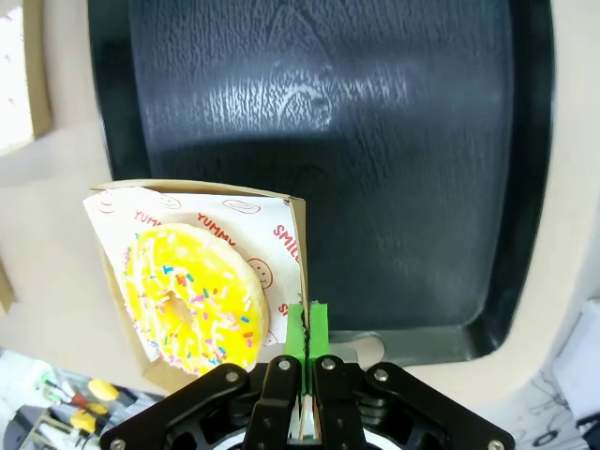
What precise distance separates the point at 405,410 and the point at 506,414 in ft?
7.146

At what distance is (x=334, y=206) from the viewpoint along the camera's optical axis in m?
0.224

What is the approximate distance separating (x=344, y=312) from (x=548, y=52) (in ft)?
0.772

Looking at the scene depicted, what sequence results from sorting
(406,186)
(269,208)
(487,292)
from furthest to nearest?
(487,292) → (406,186) → (269,208)

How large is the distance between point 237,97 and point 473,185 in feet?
0.538

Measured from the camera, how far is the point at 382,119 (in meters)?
0.196

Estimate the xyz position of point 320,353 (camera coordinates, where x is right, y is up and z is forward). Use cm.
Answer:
(0.7, -4.4, 11.7)

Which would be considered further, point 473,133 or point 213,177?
point 213,177

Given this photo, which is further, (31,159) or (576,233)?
(31,159)

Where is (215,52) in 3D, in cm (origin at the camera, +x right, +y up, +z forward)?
(-5.3, 11.3, 18.8)

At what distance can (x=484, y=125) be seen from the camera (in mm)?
188

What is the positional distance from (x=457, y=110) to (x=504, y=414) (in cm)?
213.6

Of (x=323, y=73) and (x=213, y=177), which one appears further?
(x=213, y=177)

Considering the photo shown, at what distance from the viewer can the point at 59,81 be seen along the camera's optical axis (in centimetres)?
20.8

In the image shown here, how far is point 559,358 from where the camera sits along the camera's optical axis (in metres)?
1.283

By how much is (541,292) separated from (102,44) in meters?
0.386

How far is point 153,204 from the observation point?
0.149 m

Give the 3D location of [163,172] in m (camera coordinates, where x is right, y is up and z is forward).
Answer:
(-0.098, 0.043, 0.227)

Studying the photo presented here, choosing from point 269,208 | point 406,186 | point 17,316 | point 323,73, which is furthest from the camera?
point 17,316

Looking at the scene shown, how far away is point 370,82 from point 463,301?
0.179 meters

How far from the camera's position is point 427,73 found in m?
0.180

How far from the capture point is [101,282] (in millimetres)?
292

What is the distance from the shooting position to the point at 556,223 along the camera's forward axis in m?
0.212
